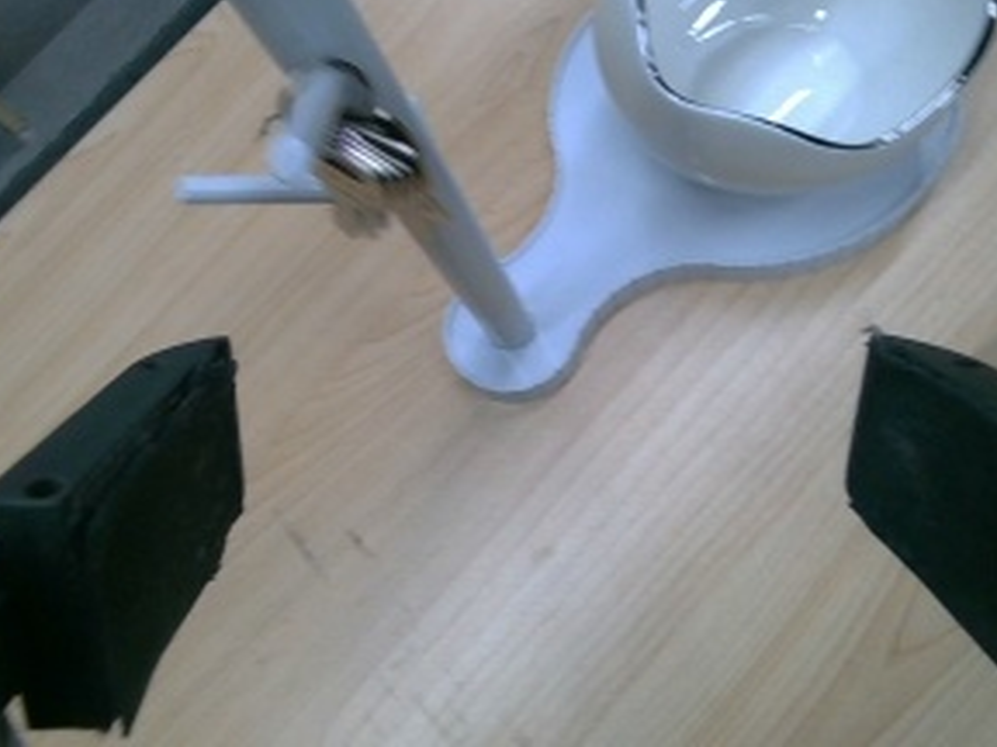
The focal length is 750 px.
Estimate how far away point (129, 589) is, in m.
0.070
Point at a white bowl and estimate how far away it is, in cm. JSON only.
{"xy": [797, 29], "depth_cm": 31.8}
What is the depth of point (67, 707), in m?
0.067
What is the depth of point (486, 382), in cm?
31.1
